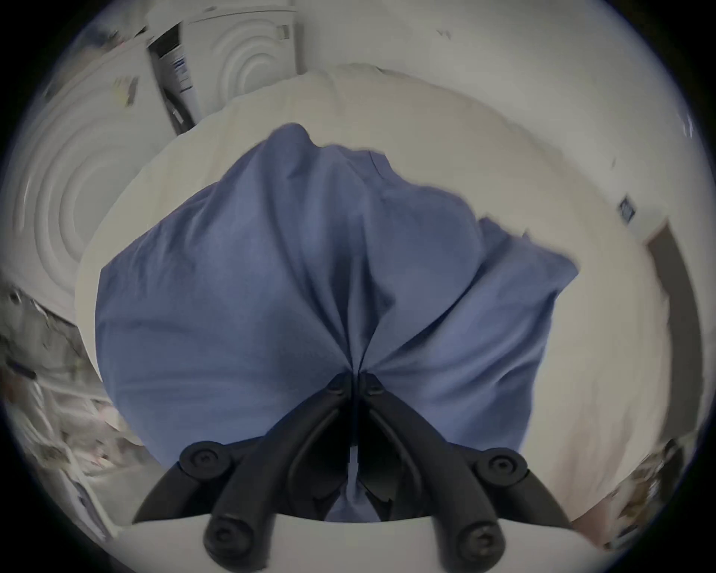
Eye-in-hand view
the surface at <314, 413> to the surface at <216, 313> dist: 11.9 cm
camera range to the surface at <329, 348>: 13.1 cm
point-to-point distance the surface at <347, 323>–the surface at <338, 178>: 13.4 cm
closest between the surface at <455, 187> and the surface at <338, 178>: the surface at <338, 178>
depth at the surface at <347, 323>: 14.0 cm
camera depth of the surface at <216, 313>: 14.0 cm
the surface at <311, 234> or the surface at <314, 413> farther away: the surface at <311, 234>
the surface at <329, 348>–the surface at <311, 234> distance: 8.7 cm
